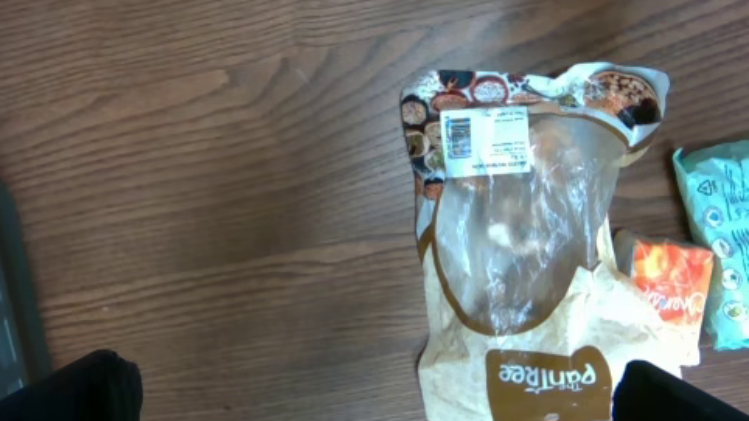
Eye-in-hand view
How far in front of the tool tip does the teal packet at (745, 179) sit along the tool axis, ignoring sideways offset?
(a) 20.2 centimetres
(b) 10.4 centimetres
a
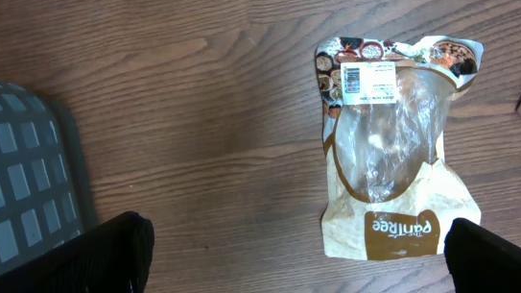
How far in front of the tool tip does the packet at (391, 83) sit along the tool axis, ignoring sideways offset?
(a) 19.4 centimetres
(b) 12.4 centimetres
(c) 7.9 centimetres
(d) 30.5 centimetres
a
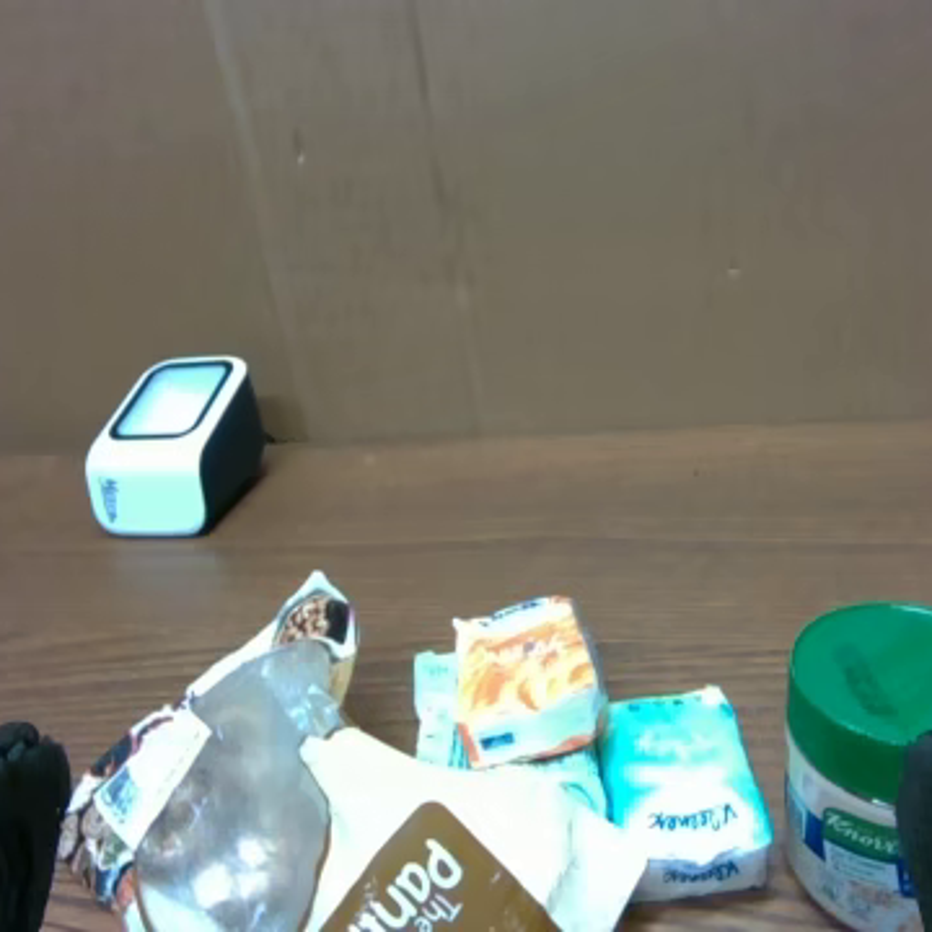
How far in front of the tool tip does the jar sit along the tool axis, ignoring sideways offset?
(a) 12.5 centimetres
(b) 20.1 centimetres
a
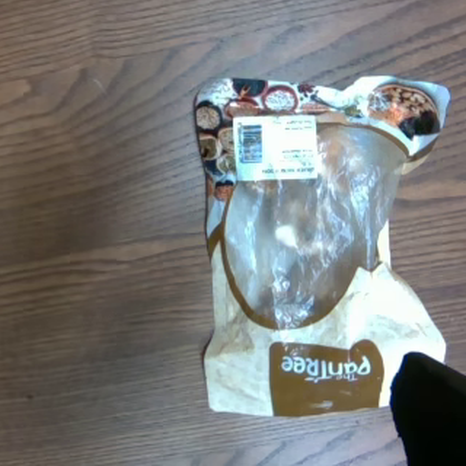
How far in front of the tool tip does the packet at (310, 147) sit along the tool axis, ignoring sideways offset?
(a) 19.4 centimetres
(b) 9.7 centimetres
a
